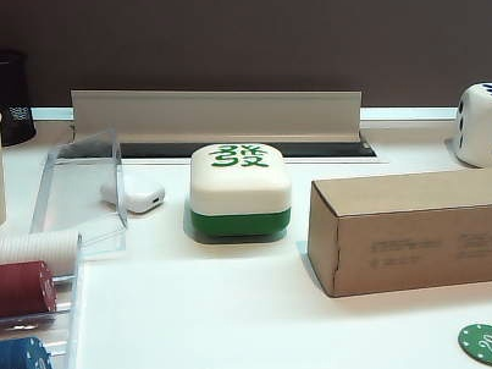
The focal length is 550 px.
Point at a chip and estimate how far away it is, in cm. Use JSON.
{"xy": [490, 345], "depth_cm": 36.1}
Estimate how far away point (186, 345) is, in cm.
35.7
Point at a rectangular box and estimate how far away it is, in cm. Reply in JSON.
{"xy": [479, 224], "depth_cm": 40.5}
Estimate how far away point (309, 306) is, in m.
0.395
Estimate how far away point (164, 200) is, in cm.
54.1
